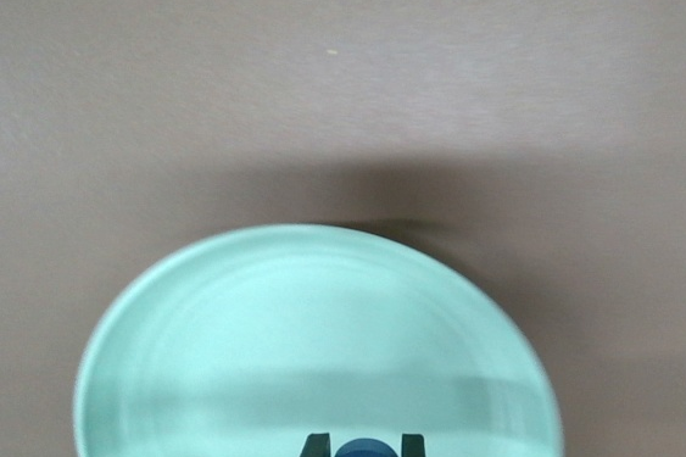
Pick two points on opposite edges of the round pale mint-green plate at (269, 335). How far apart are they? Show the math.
Physical size ≈ 17.9 cm
Edge pixels: (77, 384), (538, 360)
Apparent size = √((538 - 77)² + (384 - 360)²) = 462 px
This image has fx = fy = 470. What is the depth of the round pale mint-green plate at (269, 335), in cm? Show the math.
Distance = focal length × physical size / apparent size = 470 × 17.9 / 462 = 18.2 cm
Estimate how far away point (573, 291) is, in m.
0.194
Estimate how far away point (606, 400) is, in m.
0.207
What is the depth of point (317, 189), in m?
0.187
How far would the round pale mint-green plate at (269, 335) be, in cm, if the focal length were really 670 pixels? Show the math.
Distance = focal length × physical size / apparent size = 670 × 17.9 / 462 = 26.0 cm
